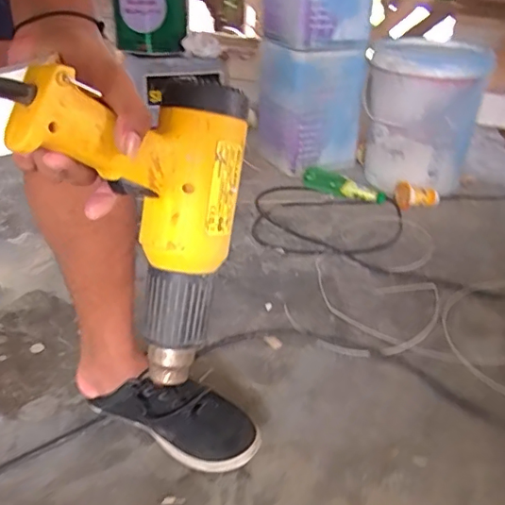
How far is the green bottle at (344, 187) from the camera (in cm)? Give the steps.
Opposite edges: (302, 174), (386, 199)
Physical size ≈ 22.8 cm
Size in pixels = √((386 - 302)² + (199 - 174)²) = 88 px
Focal length ≈ 530 px
Depth = focal length × physical size / size in pixels = 530 × 22.8 / 88 = 137.3 cm
